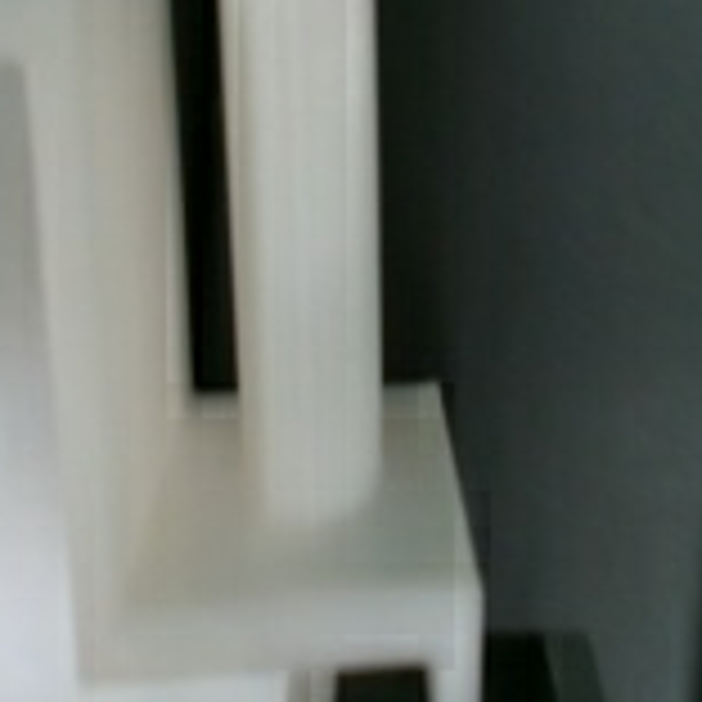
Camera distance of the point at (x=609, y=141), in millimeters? 88 mm.
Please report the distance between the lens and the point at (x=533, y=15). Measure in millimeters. 85 mm.
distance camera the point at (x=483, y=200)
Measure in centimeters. 8.9 cm.
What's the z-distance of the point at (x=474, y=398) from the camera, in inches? 3.7 in.
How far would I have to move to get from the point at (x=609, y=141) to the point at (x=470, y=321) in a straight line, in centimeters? 2.2 cm.
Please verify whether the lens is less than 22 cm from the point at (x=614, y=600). Yes.
